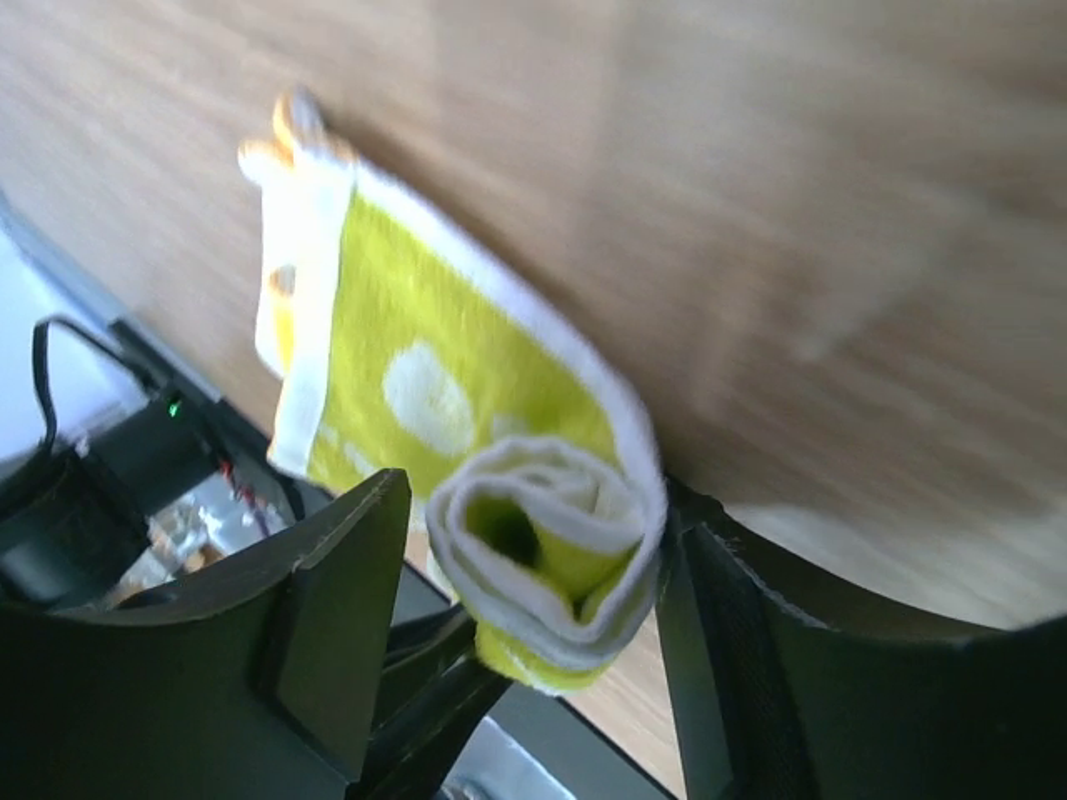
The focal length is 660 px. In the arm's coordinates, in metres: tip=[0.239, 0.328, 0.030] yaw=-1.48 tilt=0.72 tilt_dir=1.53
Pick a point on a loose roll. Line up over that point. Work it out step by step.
Loose roll: at (551, 550)
Spot straight below the gripper: (523, 478)
Error right in the picture ≈ 0.017 m
Error up in the picture ≈ 0.001 m
Picture right, in the arm's axes = (cos(yaw), sin(yaw)) = (cos(-1.48), sin(-1.48)) = (0.091, -0.996)
Picture up, in the arm's axes = (-sin(yaw), cos(yaw)) = (0.996, 0.091)
Move = error right × picture right + error up × picture up = 0.017 × (0.091, -0.996) + 0.001 × (0.996, 0.091) = (0.003, -0.017) m
New position = tip + move = (0.239, 0.328) + (0.003, -0.017) = (0.242, 0.311) m
Length of the move = √(0.003² + (-0.017)²) = 0.017 m
Lined up before the move (within 0.02 m)? 0.017 < 0.02, so yes
